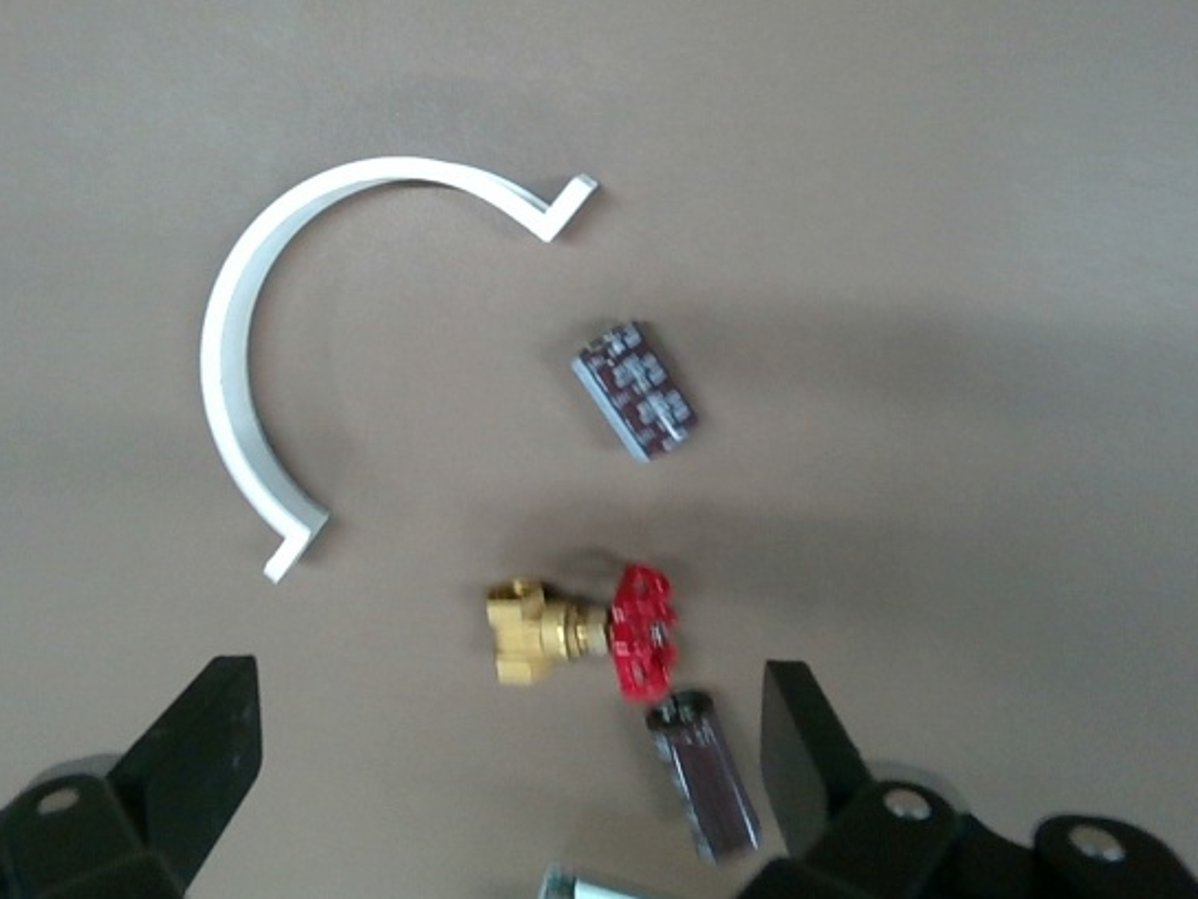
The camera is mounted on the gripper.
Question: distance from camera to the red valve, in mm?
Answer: 315 millimetres

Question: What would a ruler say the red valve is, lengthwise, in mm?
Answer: 49 millimetres

